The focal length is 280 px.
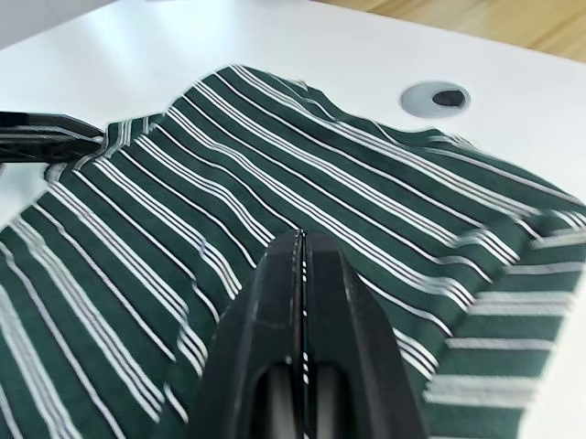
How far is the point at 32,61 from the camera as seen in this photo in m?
0.451

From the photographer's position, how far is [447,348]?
132mm

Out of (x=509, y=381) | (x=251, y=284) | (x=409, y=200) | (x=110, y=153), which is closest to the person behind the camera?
(x=251, y=284)

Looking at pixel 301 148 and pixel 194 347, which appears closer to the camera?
pixel 194 347

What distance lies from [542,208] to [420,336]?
108 mm

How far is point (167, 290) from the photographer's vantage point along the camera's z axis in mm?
170

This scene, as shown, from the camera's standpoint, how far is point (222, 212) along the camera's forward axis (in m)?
0.193

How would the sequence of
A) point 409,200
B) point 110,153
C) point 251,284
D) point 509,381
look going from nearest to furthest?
point 251,284
point 509,381
point 409,200
point 110,153

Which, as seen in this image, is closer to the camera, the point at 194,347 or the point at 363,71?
the point at 194,347

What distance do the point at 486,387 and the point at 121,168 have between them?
0.290m

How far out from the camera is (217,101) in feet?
0.895

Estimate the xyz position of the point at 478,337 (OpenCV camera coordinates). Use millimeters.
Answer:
(88, 50, 131)

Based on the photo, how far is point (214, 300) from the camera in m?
0.160

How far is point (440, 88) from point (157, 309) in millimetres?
290

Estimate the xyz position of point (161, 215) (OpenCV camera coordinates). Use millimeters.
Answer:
(-96, -13, 203)

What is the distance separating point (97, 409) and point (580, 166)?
1.044ft

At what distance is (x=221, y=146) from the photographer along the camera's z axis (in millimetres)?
241

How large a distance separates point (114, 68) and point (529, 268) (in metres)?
0.499

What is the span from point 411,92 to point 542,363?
0.226 m

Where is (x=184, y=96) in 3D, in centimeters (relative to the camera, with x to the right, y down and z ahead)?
(-11.1, -14.0, 28.6)

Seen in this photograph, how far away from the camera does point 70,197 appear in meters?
0.230

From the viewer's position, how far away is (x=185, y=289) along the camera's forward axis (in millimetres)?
168
